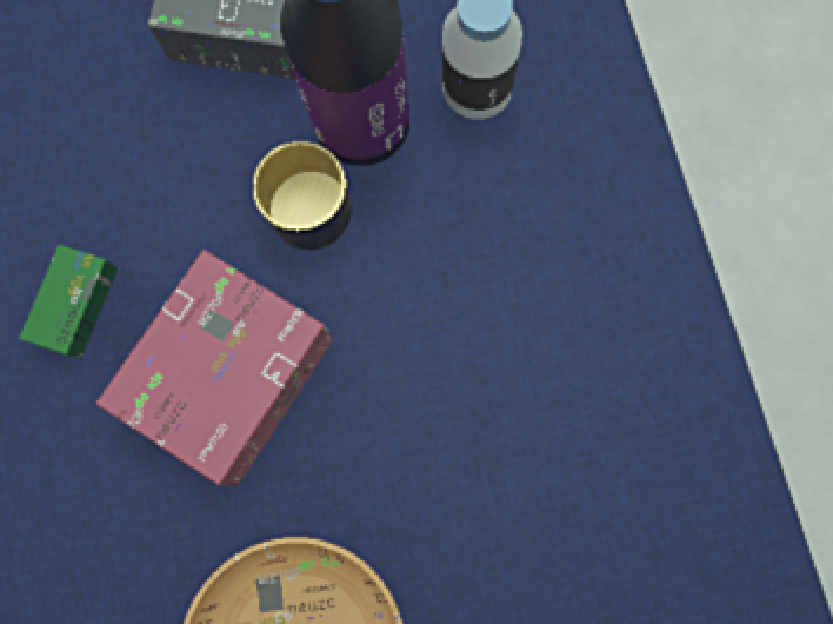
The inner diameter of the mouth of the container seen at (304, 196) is 5.1 cm.
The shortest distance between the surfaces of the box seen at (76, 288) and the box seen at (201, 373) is 4.2 cm.
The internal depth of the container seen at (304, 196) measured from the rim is 5.0 cm.
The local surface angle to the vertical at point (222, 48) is 1 deg.
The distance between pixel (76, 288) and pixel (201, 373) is 10.4 cm.
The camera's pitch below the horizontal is 80 deg.
